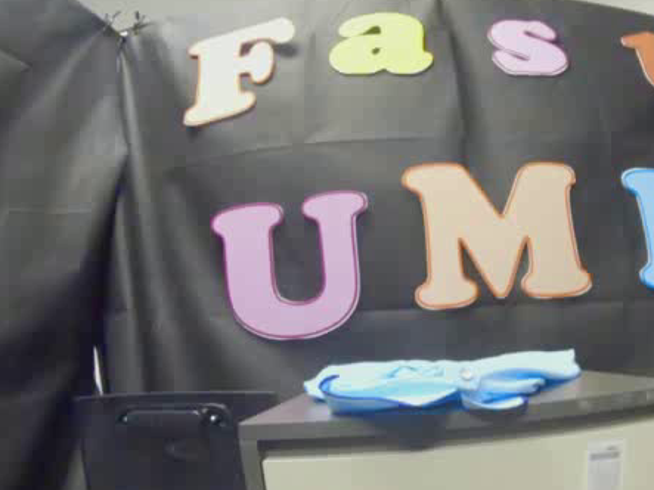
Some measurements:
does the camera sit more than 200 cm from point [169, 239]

No

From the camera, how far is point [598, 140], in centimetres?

90.8

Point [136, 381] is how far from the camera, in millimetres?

845

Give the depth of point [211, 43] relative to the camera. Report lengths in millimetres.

1110

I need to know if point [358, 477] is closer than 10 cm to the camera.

No

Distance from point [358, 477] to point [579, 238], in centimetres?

73.4

